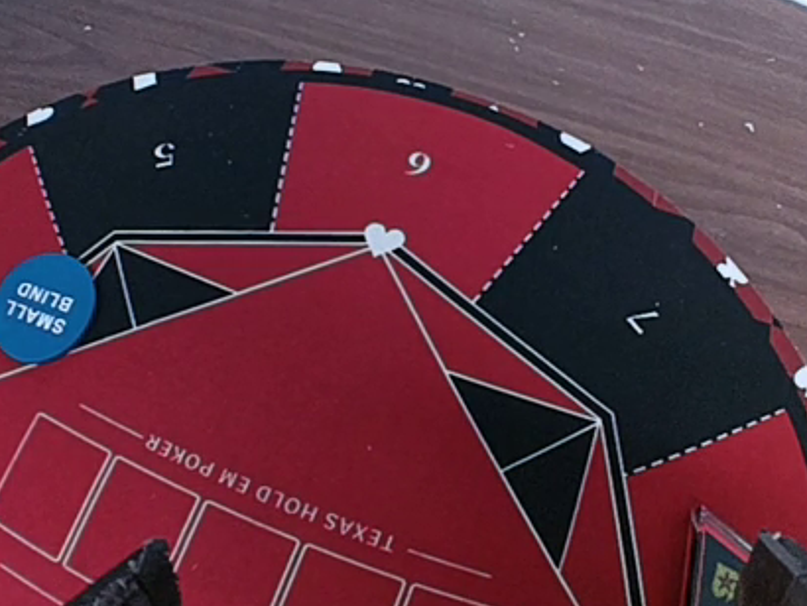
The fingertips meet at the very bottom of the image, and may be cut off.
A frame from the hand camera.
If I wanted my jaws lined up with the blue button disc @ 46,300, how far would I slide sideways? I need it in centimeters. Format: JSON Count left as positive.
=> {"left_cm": 16.5}
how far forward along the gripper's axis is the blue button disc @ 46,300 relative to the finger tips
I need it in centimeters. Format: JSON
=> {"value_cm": 13.8}
